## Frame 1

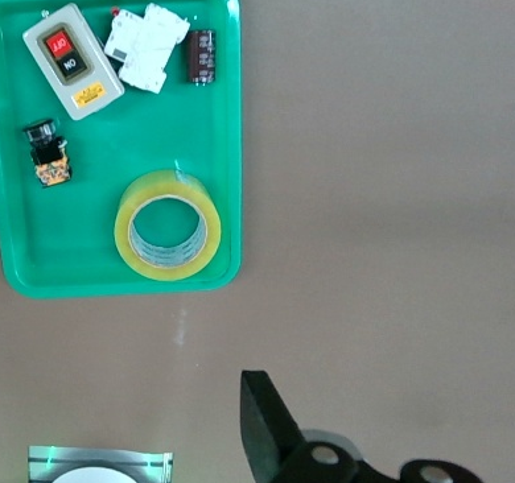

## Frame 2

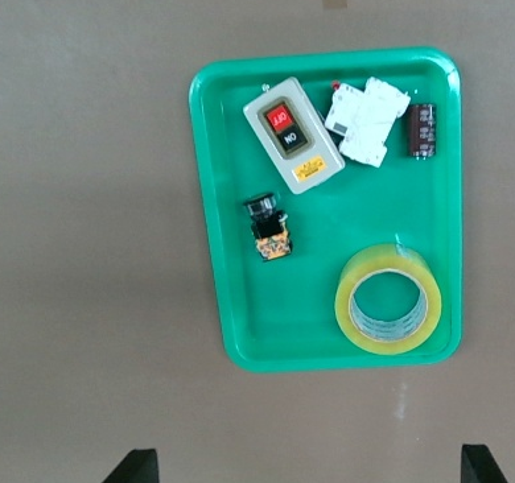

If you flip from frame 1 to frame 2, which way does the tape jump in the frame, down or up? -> down
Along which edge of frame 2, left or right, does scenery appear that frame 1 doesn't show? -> left
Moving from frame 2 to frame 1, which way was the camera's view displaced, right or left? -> right
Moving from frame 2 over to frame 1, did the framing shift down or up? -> down
